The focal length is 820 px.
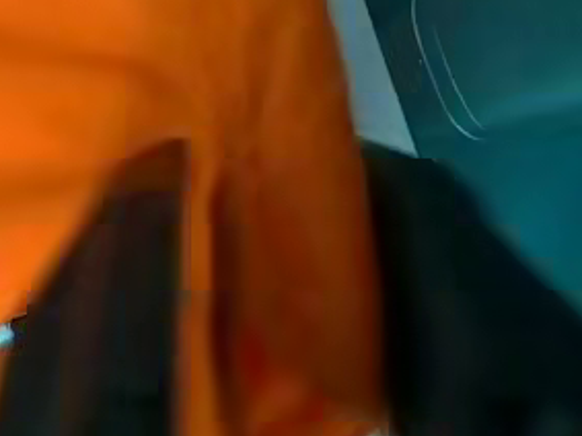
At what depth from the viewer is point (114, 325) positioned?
2.74 inches

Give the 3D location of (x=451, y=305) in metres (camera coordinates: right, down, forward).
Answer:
(0.013, 0.007, 0.073)

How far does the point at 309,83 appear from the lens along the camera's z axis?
0.09 m

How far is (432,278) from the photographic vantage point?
0.07 meters

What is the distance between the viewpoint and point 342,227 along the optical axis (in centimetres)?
8.2

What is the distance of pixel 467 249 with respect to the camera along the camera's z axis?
0.08 m

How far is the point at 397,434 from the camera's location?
80 millimetres

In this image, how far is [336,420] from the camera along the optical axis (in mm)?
83

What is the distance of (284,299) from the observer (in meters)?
0.08

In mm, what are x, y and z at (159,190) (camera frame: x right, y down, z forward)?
(-13, -3, 81)

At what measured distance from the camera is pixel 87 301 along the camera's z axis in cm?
7.1
